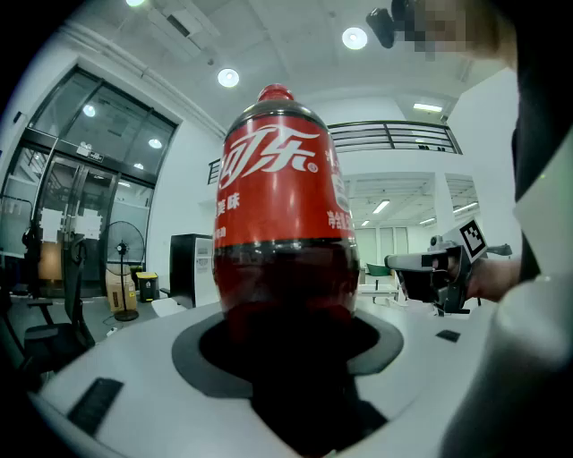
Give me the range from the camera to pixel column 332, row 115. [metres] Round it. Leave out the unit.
2.6

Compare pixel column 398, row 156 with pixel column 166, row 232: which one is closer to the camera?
pixel column 398, row 156

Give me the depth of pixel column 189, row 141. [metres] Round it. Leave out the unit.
2.9

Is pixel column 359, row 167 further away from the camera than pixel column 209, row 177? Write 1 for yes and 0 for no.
0

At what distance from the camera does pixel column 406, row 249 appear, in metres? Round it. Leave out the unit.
5.7

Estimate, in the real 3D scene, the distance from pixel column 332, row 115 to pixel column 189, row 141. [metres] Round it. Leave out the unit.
3.9

